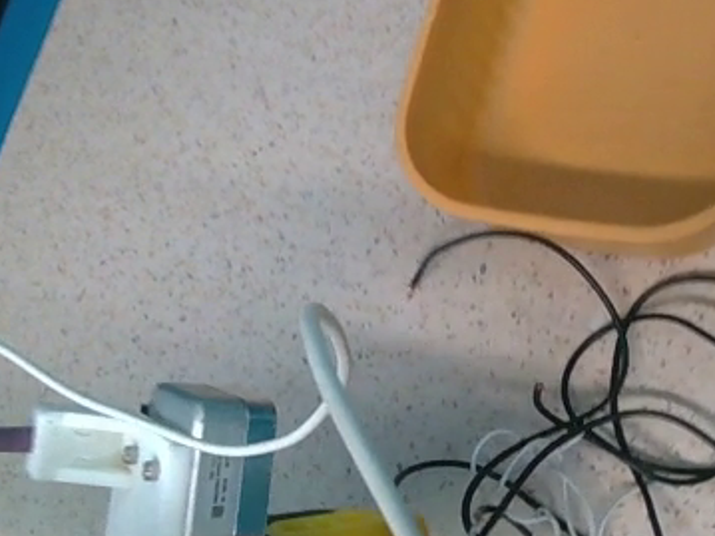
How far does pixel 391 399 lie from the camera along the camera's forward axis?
1.270 feet

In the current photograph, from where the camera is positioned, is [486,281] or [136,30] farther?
[136,30]

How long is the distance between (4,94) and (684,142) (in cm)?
50.3

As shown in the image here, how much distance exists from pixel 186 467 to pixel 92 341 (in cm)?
31.1

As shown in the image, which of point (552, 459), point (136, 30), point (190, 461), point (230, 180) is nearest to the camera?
point (190, 461)

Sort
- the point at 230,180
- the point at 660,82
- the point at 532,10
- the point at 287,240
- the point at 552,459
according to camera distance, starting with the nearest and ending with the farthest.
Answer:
1. the point at 552,459
2. the point at 660,82
3. the point at 532,10
4. the point at 287,240
5. the point at 230,180

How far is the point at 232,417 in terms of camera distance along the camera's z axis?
0.703 feet

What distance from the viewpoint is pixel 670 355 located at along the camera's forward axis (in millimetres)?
327

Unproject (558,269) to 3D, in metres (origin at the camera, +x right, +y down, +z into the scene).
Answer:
(0.096, 0.001, 0.364)

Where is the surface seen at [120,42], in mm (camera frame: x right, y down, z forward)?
(-161, -155, 571)

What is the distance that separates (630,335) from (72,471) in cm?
23.2

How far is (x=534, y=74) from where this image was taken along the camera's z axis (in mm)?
398

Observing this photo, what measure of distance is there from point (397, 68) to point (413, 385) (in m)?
0.182

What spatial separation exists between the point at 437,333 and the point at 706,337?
0.128 metres

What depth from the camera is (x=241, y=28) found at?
51.7 cm

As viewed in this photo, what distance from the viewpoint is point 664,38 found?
1.211 feet

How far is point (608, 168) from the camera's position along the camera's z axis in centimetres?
36.4

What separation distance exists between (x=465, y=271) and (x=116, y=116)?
0.286 m

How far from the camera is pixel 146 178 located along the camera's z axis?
518mm

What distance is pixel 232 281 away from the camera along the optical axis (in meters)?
0.459

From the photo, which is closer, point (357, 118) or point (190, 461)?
point (190, 461)

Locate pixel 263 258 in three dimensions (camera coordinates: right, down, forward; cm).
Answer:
(-5.2, -0.5, 45.3)

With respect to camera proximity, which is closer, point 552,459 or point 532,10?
point 552,459
